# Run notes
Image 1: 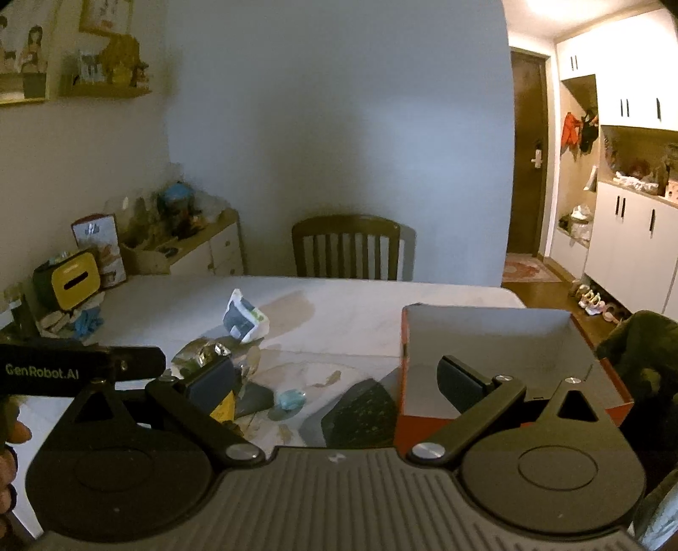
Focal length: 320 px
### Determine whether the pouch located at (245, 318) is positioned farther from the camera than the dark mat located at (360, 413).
Yes.

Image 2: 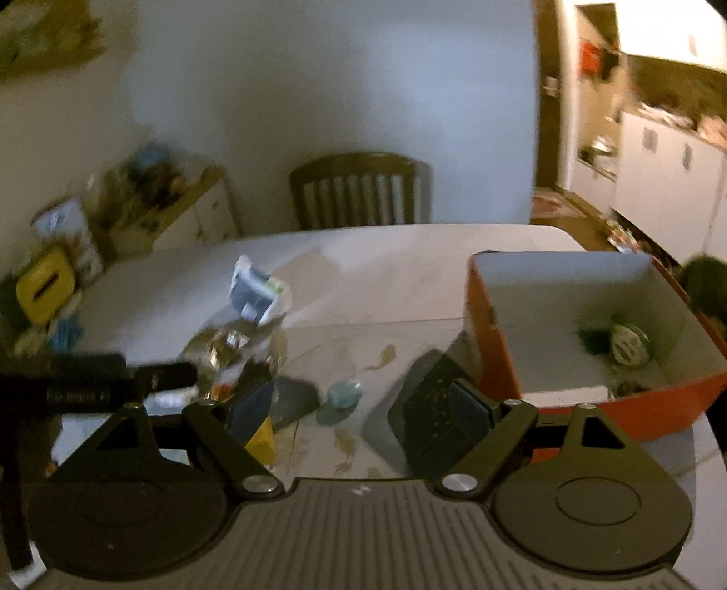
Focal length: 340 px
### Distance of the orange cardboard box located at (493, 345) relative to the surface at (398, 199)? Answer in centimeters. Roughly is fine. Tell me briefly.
About 105 centimeters apart.

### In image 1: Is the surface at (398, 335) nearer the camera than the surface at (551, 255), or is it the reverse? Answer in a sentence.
The surface at (398, 335) is the nearer one.

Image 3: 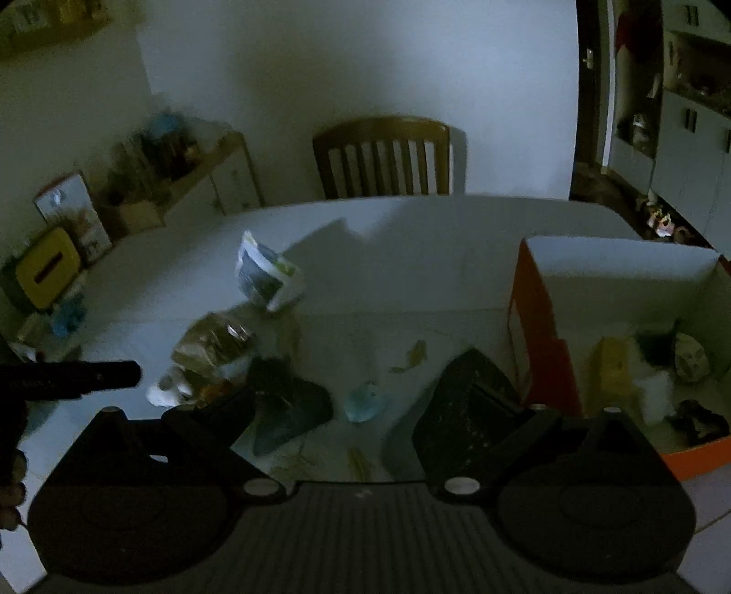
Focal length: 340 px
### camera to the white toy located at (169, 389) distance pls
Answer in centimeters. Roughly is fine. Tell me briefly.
31 centimeters.

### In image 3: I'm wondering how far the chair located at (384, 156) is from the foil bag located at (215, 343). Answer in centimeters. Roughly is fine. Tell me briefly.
About 97 centimeters apart.

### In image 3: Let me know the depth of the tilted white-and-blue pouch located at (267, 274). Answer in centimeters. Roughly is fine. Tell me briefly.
Estimated at 40 centimeters.

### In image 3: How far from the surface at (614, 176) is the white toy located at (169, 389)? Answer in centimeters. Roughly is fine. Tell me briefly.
~321 centimeters

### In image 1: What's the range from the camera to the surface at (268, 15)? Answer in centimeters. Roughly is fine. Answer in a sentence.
The surface at (268, 15) sits about 102 centimeters away.

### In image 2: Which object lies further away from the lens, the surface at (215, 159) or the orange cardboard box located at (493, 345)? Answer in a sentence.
It would be the surface at (215, 159).

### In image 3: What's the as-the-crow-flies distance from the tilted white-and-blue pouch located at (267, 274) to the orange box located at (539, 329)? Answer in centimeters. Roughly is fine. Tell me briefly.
About 30 centimeters apart.

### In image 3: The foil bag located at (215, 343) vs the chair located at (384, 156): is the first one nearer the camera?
Yes.

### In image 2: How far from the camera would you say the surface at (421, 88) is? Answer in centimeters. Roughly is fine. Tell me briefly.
Estimated at 105 centimeters.

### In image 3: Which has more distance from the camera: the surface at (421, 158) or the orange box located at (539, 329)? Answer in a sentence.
The surface at (421, 158) is more distant.

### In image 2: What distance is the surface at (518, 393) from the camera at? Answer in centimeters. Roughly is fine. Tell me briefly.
22 centimeters from the camera.

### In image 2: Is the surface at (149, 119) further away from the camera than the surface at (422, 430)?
Yes.

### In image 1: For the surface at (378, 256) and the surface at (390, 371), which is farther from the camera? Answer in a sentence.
The more distant is the surface at (378, 256).

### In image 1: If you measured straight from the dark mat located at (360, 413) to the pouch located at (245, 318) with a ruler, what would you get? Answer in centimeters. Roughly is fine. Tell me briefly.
Estimated: 28 centimeters.

